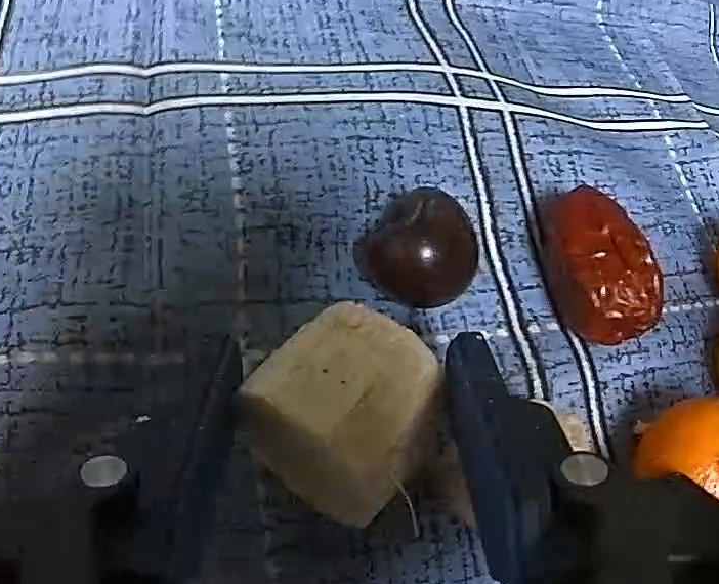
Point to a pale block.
(341, 413)

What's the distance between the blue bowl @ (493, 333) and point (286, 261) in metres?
I can't see the blue bowl here.

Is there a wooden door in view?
No.

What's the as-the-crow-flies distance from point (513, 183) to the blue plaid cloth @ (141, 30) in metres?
0.122 m.

